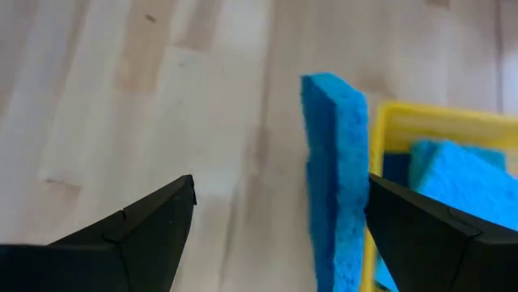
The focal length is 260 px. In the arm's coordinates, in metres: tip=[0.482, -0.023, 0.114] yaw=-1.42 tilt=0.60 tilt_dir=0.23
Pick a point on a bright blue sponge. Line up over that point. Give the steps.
Bright blue sponge: pixel (333, 102)
Spot straight below the gripper: (277, 198)
Gap right in the image ≈ 0.019 m
Gap up in the image ≈ 0.031 m
Image right, in the arm's axes = (cos(yaw), sin(yaw)) = (cos(-1.42), sin(-1.42)) = (0.150, -0.989)
Image up, in the arm's axes = (-sin(yaw), cos(yaw)) = (0.989, 0.150)
Move = gap right · image right + gap up · image up = 0.019 · (0.150, -0.989) + 0.031 · (0.989, 0.150) = (0.034, -0.014) m
Goal = tip + move = (0.482, -0.023) + (0.034, -0.014) = (0.516, -0.037) m
Distance to move = √(0.034² + (-0.014)²) = 0.037 m
Lined up already (within 0.02 m)? 0.037 ≥ 0.02, so no
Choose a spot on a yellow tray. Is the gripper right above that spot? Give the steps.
Yellow tray: pixel (409, 122)
Spot straight below the gripper: (277, 198)
Gap right in the image ≈ 0.093 m
Gap up in the image ≈ 0.051 m
Image right, in the arm's axes = (cos(yaw), sin(yaw)) = (cos(-1.42), sin(-1.42)) = (0.150, -0.989)
Image up, in the arm's axes = (-sin(yaw), cos(yaw)) = (0.989, 0.150)
Move = gap right · image right + gap up · image up = 0.093 · (0.150, -0.989) + 0.051 · (0.989, 0.150) = (0.064, -0.084) m
Goal = tip + move = (0.482, -0.023) + (0.064, -0.084) = (0.546, -0.107) m
Distance to move = √(0.064² + (-0.084)²) = 0.106 m
Lined up (within 0.02 m)? 0.106 ≥ 0.02, so no
